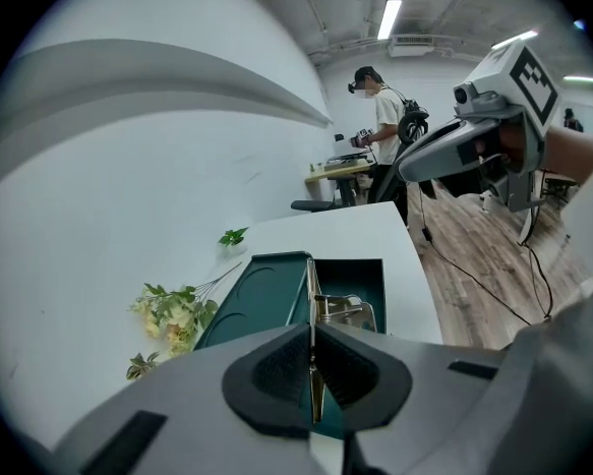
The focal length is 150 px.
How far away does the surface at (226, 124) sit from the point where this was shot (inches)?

approximately 24.2 in

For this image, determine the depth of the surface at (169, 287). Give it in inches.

approximately 14.4 in

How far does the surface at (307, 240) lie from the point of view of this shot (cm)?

approximately 46.5 cm

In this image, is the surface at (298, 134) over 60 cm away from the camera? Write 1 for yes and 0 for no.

1

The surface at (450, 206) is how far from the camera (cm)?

approximately 136.5 cm

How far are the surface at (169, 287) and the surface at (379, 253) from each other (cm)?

approximately 56.6 cm

